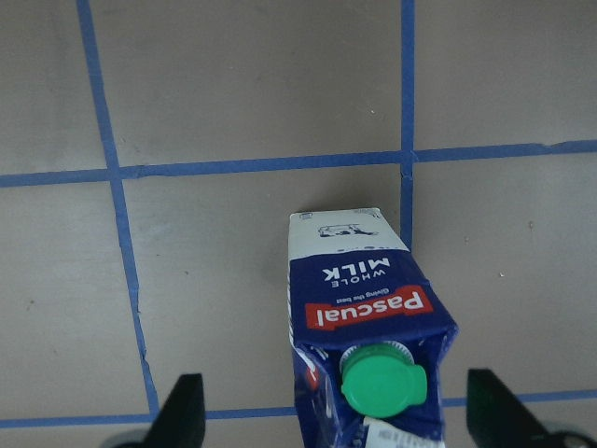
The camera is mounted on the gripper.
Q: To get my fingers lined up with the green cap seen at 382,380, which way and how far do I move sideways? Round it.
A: 1in to the right
